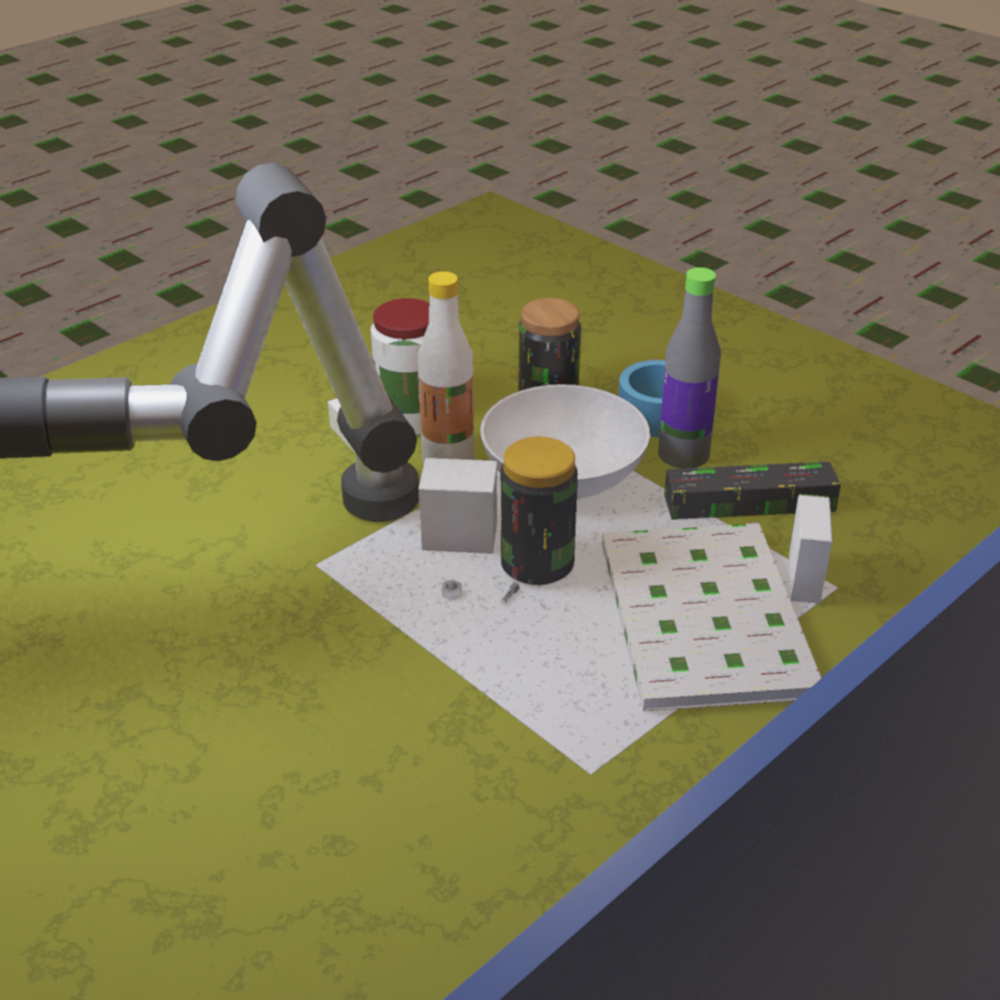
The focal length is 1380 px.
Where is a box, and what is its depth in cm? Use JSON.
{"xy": [458, 505], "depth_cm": 141.0}
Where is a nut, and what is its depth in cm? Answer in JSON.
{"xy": [451, 589], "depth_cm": 139.9}
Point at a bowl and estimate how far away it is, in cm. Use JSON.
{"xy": [576, 422], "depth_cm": 160.2}
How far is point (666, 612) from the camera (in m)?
1.347
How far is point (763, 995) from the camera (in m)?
1.023
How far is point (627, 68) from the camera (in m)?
5.336
